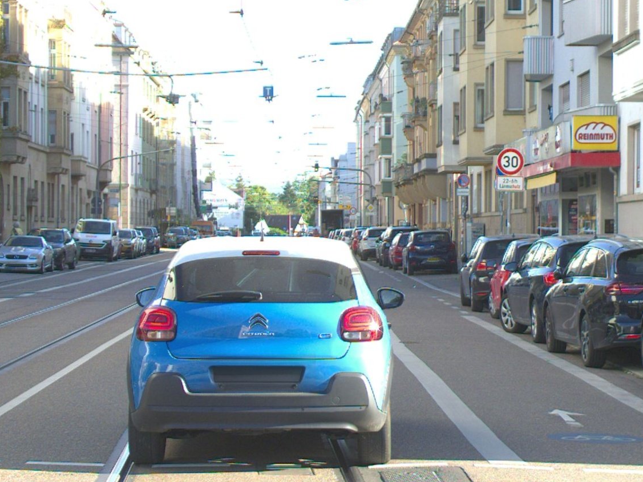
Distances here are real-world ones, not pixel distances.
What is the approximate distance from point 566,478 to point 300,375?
1846 millimetres

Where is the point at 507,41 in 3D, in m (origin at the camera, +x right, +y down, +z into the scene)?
(6.31, -6.73, 66.35)

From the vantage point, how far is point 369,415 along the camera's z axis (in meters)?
11.7

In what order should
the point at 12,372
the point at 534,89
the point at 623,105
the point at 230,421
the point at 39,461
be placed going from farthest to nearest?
the point at 534,89, the point at 623,105, the point at 12,372, the point at 39,461, the point at 230,421

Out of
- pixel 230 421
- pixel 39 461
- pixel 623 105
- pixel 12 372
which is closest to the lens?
pixel 230 421

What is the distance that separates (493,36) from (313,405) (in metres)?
64.2

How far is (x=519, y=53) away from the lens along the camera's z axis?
64260 millimetres

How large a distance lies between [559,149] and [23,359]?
30.5m

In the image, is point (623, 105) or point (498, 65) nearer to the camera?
point (623, 105)

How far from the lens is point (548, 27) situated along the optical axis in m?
63.2

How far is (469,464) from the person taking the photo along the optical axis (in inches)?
507

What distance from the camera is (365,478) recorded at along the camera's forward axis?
12.3 m

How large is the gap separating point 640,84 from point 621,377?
20246 millimetres

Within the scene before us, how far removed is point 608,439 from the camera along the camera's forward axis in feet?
48.4

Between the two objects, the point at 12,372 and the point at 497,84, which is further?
the point at 497,84

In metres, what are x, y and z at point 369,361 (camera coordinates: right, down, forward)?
(0.29, 0.72, 11.77)

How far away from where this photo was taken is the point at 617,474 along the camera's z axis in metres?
12.4

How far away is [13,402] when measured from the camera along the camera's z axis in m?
17.1

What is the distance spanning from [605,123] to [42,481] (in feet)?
115

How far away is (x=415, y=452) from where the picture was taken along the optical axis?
13482mm

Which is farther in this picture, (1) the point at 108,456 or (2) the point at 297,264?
(1) the point at 108,456

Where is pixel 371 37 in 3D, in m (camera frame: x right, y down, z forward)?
(1.88, -7.70, 74.41)

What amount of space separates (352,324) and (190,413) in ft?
3.66
